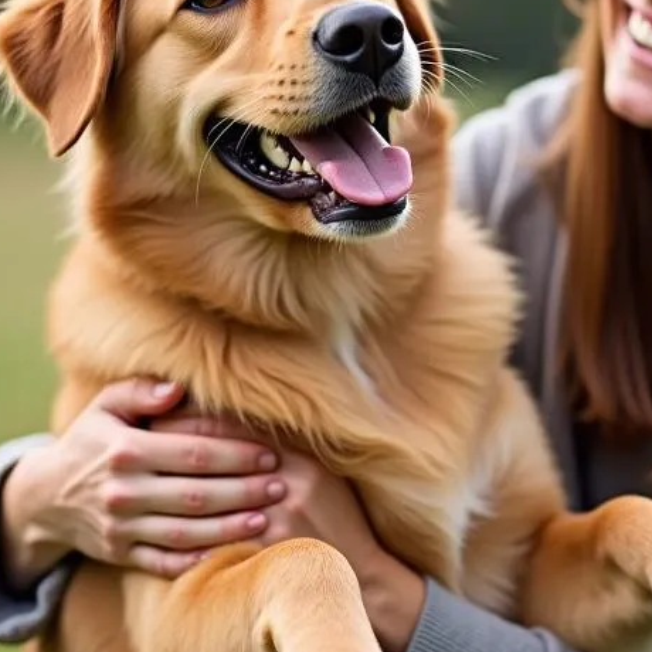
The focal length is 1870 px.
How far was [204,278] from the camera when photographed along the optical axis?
2.87 metres

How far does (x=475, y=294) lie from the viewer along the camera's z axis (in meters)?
2.99

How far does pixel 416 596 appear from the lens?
2691 mm

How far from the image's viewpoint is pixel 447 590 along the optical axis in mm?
2739

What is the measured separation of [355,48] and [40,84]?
543 millimetres

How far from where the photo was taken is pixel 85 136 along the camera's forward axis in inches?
118

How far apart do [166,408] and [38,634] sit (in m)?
0.43

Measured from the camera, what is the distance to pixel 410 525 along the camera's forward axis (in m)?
2.78

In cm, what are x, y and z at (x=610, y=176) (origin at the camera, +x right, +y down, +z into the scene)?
(48, -25, 310)

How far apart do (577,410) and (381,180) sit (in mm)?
670

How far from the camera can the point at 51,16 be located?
2.94 metres

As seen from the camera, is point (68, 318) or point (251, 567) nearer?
point (251, 567)

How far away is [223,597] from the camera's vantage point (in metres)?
2.53

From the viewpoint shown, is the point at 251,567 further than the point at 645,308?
No

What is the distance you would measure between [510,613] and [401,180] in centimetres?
70

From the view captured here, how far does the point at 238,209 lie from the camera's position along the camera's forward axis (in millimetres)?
2869

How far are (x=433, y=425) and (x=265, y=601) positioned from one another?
1.65ft

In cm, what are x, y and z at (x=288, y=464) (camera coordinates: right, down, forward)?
(-5, 20, 279)

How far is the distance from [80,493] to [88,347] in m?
0.25

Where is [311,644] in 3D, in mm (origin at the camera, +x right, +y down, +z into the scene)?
(-17, 386, 2300)
